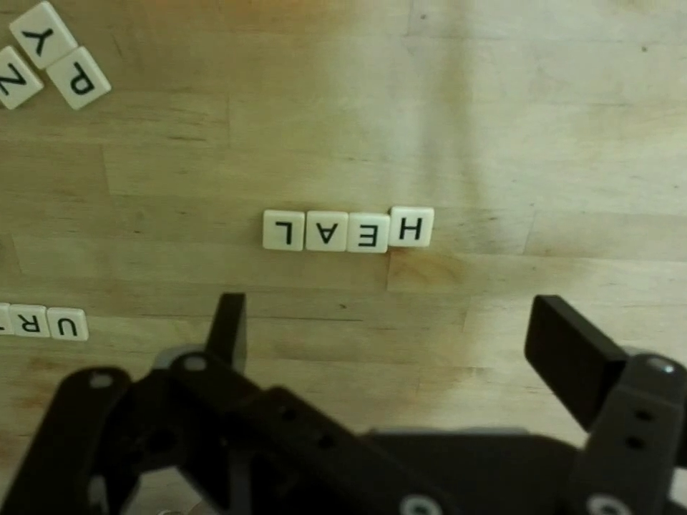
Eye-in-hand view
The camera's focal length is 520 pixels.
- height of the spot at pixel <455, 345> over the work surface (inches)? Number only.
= 0.0
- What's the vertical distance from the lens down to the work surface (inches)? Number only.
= 8.5
